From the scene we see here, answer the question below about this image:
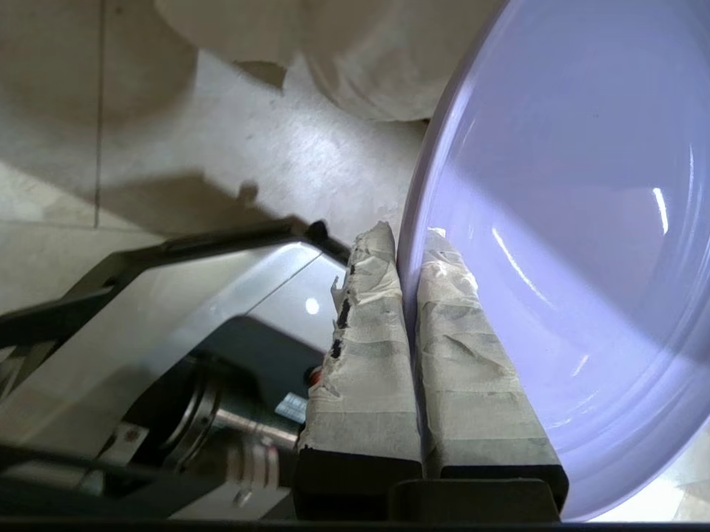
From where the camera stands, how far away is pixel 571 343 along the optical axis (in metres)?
0.18

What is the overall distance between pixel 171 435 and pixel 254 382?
0.407 ft

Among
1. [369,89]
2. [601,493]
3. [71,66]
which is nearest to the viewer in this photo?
[601,493]

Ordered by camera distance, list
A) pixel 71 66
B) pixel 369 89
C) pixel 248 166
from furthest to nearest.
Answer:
pixel 248 166, pixel 71 66, pixel 369 89

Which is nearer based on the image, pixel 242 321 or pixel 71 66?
pixel 242 321

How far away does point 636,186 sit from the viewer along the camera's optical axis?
17.9cm

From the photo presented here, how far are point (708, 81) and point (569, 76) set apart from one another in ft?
0.20

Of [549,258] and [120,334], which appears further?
[120,334]

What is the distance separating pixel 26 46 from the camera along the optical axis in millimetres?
534

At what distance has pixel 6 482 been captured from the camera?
0.703 feet

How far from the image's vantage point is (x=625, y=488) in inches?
6.65

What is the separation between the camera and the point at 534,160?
0.16 meters

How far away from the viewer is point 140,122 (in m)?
0.60

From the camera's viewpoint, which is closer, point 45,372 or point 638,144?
point 638,144

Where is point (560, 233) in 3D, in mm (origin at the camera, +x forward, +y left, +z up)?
(174, -75, 12)

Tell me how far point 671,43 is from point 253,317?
391 millimetres

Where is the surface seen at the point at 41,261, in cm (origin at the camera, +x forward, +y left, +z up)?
(60.6, 39.1, 0.6)

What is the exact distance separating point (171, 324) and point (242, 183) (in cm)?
27.6

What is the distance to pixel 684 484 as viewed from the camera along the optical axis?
142.4cm

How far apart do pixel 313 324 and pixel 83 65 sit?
1.314 ft

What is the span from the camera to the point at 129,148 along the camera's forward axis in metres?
0.60

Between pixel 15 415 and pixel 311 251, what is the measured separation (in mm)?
302

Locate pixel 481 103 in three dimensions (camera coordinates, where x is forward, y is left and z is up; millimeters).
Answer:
(143, -38, 48)
